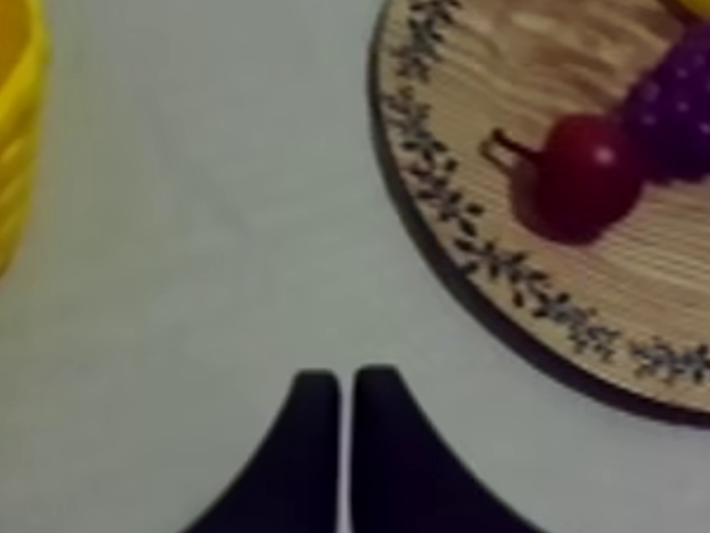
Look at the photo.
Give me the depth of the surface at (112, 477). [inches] About 13.1 inches.
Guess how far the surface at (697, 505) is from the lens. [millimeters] About 351 millimeters.
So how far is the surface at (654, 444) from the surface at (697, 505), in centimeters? About 3.2 centimeters.
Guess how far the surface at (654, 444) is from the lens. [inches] About 14.2 inches.
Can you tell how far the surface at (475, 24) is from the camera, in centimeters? About 44.3 centimeters.
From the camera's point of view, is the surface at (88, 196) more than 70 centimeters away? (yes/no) No.
